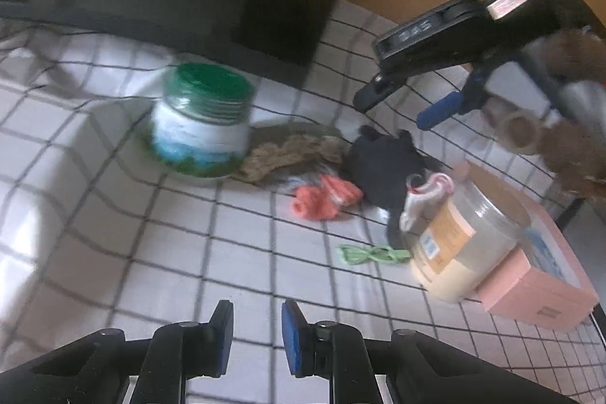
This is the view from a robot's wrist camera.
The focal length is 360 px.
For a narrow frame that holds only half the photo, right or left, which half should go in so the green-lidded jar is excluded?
Right
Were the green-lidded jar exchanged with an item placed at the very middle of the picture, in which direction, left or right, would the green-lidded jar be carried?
Right
